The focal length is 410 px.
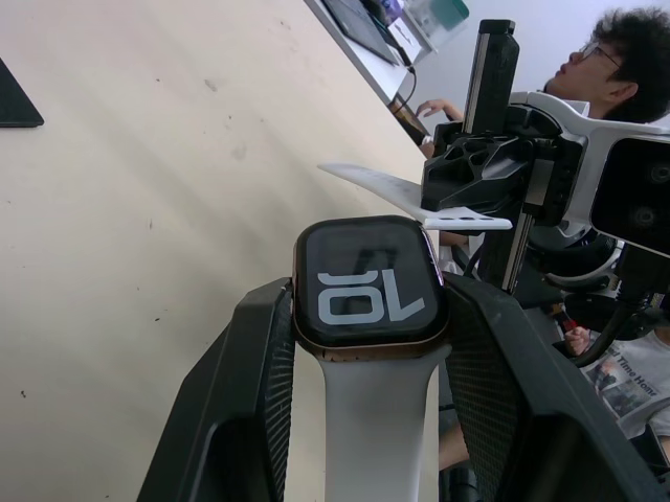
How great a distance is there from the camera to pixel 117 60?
0.213 metres

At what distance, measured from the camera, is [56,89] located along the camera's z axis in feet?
0.568

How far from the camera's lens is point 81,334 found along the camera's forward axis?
130mm

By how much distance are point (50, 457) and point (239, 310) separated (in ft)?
0.247

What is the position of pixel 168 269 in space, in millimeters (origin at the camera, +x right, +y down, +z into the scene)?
(-68, 7, 170)

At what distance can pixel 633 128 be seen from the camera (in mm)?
149

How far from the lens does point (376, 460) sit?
3.70 inches

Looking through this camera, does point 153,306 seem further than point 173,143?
No

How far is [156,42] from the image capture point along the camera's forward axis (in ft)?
0.812

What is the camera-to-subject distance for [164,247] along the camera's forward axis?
0.571 feet

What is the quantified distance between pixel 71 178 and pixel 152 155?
0.148ft

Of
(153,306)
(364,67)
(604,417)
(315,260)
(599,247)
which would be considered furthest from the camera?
(364,67)

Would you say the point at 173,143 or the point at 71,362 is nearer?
the point at 71,362

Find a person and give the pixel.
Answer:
[617,63]

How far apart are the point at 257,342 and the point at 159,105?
193 mm

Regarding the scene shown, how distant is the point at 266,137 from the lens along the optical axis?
28.9 cm

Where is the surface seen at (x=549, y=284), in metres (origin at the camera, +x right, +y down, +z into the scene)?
(0.187, 0.029, 0.356)

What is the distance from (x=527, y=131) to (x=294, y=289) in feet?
0.422
